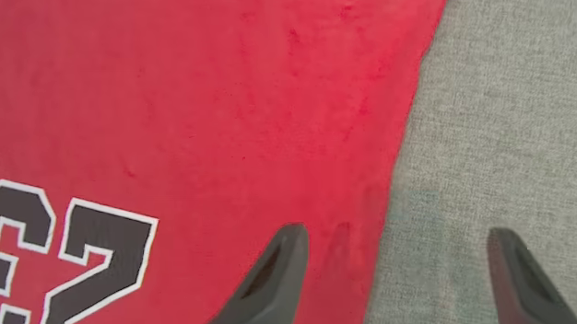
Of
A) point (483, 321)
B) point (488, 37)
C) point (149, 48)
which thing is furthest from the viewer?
point (149, 48)

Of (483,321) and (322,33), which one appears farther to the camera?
(322,33)

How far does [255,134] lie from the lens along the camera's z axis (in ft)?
0.70

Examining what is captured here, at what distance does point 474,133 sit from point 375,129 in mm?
44

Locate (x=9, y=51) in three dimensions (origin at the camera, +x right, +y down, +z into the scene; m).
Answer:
(-0.132, -0.053, 0.249)

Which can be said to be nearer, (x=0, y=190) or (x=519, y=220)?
(x=519, y=220)

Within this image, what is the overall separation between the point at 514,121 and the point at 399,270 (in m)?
0.08

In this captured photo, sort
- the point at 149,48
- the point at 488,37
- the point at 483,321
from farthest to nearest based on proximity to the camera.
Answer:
1. the point at 149,48
2. the point at 488,37
3. the point at 483,321

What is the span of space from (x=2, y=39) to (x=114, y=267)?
0.418 ft

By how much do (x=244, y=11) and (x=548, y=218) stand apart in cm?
16.8

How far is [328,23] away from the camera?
0.21 meters

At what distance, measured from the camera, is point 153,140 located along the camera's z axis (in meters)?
0.22

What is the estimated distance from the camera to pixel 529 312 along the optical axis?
74 mm

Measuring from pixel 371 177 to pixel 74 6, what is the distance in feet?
0.55

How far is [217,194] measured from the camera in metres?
0.21

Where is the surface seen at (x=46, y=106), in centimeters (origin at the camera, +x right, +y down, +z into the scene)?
(-11.1, -2.5, 23.9)

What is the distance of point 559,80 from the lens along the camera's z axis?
0.18 m

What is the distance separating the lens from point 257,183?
20.9 cm

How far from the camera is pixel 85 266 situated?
222 millimetres

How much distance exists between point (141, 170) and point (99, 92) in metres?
0.04

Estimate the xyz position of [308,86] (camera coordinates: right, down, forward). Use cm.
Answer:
(1.0, -3.4, 21.0)

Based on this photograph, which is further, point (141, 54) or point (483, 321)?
point (141, 54)

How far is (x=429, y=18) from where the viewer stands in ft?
0.66
